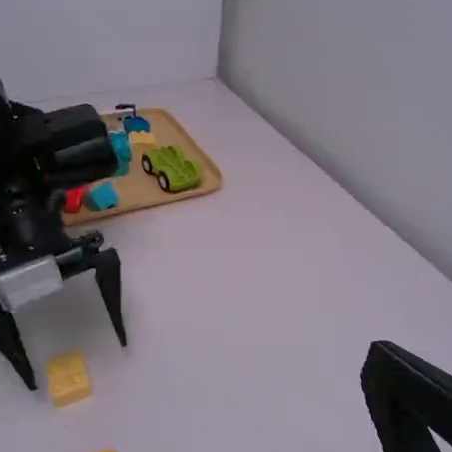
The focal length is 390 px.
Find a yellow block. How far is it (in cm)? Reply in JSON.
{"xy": [68, 377], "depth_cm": 33.6}
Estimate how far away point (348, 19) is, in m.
0.537
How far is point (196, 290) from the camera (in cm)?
42.8
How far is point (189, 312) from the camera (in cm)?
40.6
